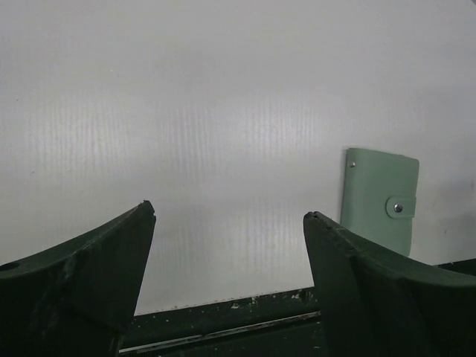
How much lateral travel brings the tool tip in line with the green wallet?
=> Right by 14.2 centimeters
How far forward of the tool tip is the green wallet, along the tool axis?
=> 8.6 centimeters
